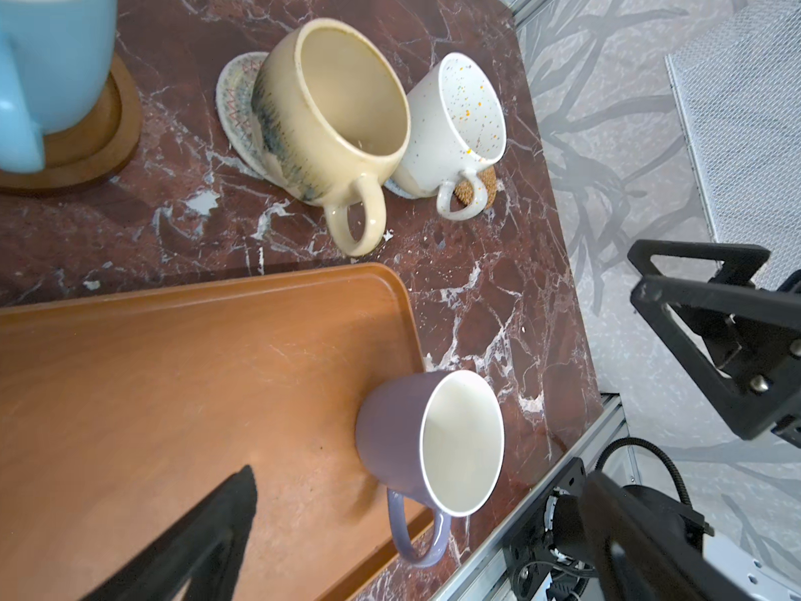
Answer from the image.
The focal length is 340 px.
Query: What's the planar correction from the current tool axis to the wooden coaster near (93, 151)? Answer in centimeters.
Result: 18.0 cm left; 7.2 cm up
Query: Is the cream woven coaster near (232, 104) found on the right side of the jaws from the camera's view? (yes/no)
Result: No
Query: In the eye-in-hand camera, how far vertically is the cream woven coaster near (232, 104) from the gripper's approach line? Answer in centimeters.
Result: 9.6 cm up
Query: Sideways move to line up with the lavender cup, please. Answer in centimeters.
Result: 1.7 cm right
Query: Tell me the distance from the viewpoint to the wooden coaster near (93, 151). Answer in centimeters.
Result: 19.1 cm
